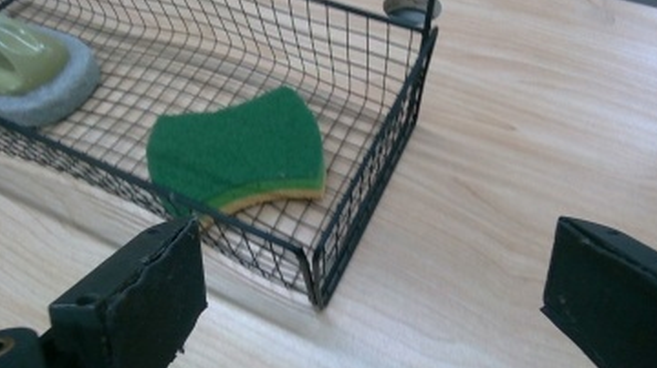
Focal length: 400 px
If a cover slid in from the right edge of the image, would the green sponge be hidden before or after the scrubber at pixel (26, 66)?
Answer:
Before
To shift a digital zoom from framing the scrubber to framing the green sponge, which horizontal direction must the view pan in the image, right or left?
Answer:
Right
A caption banner slides in from one edge of the photo. From which edge, bottom or top, must it come to cover the green sponge before the scrubber?
Answer:
Bottom
